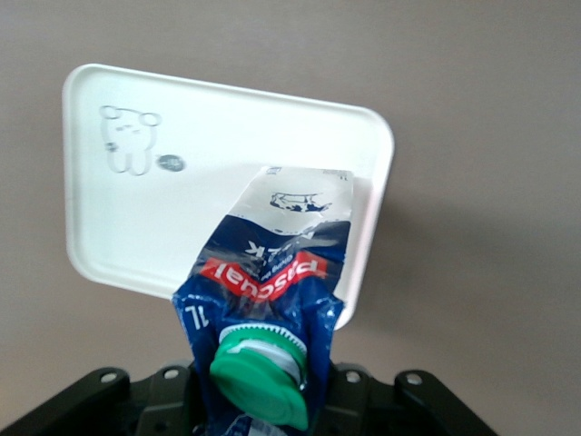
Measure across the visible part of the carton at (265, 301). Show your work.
Actual size ≈ 5.0 cm
Edges: (179, 288), (341, 313)
Size in the image = √((341 − 179)² + (313 − 288)²) = 164 px
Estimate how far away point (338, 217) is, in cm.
16.1
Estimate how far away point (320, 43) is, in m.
0.295
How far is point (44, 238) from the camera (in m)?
0.386
